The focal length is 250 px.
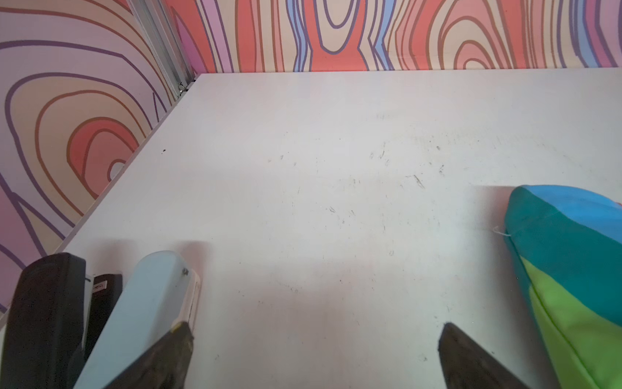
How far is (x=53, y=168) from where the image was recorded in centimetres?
26.3

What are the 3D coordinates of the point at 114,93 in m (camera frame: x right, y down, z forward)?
(-0.263, -0.127, 0.330)

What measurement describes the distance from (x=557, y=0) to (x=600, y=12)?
60 mm

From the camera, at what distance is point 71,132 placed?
28.0cm

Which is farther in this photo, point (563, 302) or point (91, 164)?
point (91, 164)

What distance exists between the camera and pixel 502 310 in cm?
15.8

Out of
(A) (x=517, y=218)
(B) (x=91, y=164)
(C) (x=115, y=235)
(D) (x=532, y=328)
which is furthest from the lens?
(B) (x=91, y=164)

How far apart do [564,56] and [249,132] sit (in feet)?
1.527

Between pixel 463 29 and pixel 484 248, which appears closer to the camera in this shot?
pixel 484 248

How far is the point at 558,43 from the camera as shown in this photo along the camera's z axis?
0.353m

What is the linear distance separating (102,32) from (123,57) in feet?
0.110

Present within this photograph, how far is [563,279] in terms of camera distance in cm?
13.4

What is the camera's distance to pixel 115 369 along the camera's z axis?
0.368ft

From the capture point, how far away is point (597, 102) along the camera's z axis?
0.290 m

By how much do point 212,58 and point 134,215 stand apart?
0.303m

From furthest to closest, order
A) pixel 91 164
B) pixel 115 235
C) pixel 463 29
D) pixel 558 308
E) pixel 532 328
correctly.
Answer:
pixel 463 29 → pixel 91 164 → pixel 115 235 → pixel 532 328 → pixel 558 308

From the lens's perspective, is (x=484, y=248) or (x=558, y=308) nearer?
(x=558, y=308)

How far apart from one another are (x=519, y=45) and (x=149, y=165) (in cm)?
51.9

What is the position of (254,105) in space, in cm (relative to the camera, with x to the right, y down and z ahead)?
(-7.7, -11.3, 33.7)

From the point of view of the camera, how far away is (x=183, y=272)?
16.0cm

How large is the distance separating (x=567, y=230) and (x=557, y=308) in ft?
0.165

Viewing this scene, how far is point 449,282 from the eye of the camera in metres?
0.172

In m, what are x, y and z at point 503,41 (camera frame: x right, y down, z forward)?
(0.279, -0.207, 0.359)
